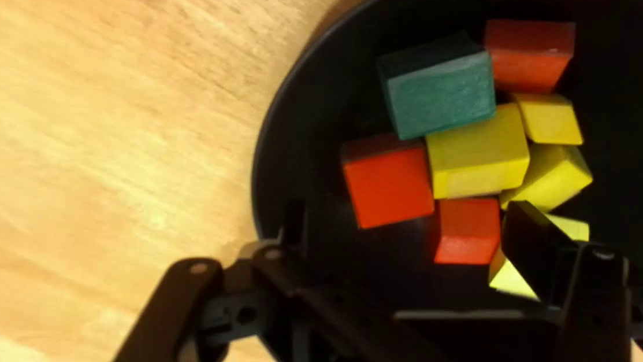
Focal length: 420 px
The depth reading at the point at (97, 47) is 20.1 cm.
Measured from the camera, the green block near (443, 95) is 16.1 cm away.
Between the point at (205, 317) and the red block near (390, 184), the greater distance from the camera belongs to the red block near (390, 184).
